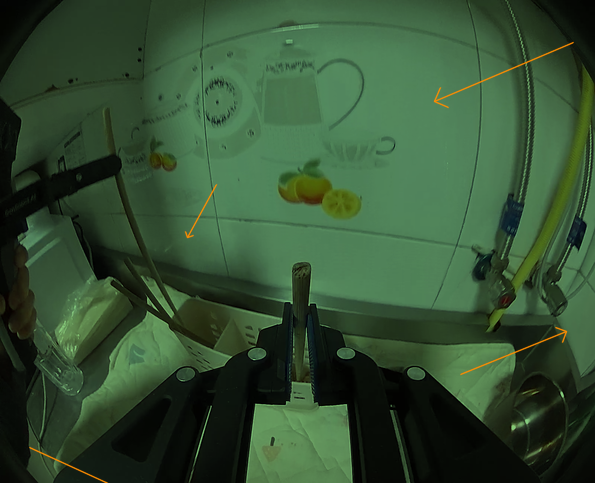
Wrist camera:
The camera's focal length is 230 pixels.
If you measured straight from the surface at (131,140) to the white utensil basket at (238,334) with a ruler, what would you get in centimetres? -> 36.5
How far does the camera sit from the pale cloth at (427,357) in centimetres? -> 29.2
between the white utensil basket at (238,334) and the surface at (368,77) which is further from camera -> white utensil basket at (238,334)
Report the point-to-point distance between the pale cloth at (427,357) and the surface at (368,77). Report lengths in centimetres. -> 38.6
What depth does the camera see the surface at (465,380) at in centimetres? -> 26.5
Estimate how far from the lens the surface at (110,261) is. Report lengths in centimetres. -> 45.4
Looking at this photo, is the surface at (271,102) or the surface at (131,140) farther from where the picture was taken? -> surface at (131,140)
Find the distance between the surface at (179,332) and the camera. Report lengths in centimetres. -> 23.7
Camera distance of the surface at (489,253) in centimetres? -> 21.7
